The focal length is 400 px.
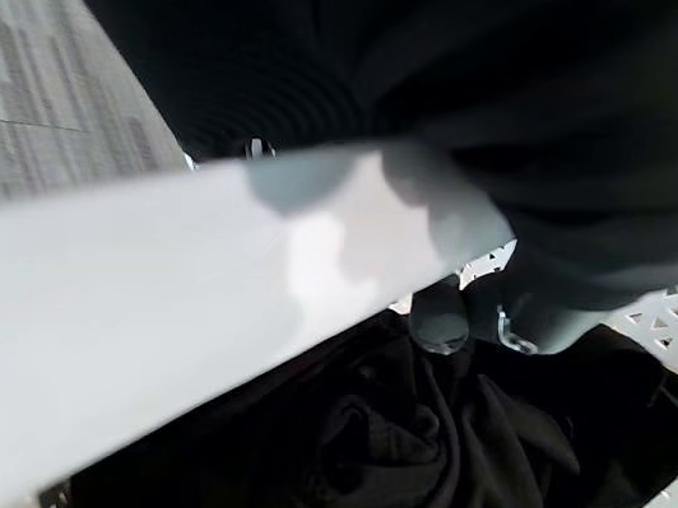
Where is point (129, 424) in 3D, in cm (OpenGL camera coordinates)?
(-3.4, -2.8, -6.4)

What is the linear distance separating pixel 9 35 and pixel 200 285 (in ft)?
2.910

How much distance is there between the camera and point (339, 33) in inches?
2.56

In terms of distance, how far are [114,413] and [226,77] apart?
0.195ft

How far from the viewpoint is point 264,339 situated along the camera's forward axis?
75mm

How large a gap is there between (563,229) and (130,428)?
0.083 meters

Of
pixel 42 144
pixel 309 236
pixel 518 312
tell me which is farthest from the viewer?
pixel 42 144

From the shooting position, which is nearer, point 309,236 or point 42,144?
point 309,236

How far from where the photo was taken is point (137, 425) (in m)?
0.065

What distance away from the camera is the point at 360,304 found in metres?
0.085

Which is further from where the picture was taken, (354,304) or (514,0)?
(354,304)

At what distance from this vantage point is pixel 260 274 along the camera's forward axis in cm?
6.9

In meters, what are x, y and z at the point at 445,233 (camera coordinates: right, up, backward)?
(0.024, 0.004, -0.089)

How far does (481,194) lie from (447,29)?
0.135ft

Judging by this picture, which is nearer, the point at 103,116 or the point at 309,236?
the point at 309,236

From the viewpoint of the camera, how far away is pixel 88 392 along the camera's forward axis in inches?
2.38

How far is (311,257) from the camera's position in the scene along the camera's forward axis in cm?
7.5

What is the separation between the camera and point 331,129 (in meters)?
0.081

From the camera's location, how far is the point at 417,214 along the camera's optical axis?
0.084m

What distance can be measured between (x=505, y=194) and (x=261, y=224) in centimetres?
4.5

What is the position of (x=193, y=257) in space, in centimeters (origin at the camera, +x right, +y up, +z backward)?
(-2.2, -0.1, -6.3)

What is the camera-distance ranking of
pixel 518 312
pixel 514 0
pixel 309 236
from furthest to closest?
pixel 518 312 → pixel 309 236 → pixel 514 0

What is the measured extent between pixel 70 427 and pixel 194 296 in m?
0.028
